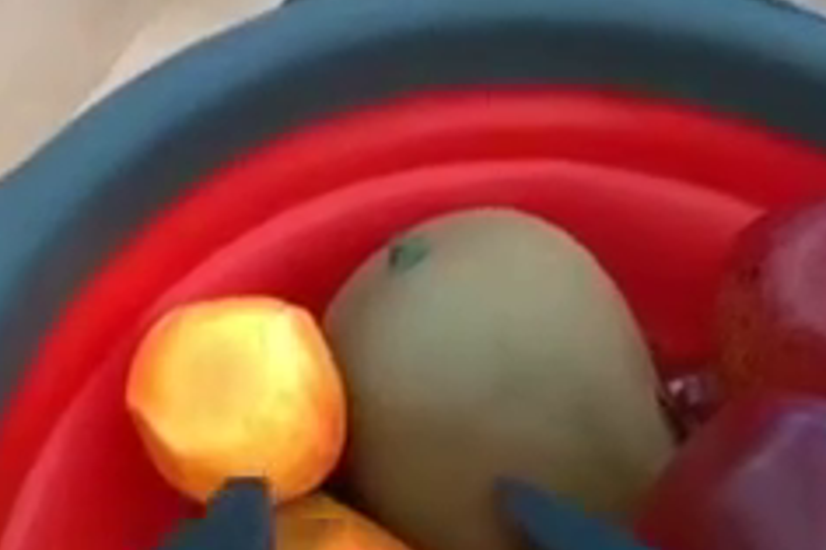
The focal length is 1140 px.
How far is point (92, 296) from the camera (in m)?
0.14
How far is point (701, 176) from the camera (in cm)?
18.3
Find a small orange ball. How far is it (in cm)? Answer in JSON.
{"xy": [236, 394], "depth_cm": 14.0}
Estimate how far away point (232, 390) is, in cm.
14.0
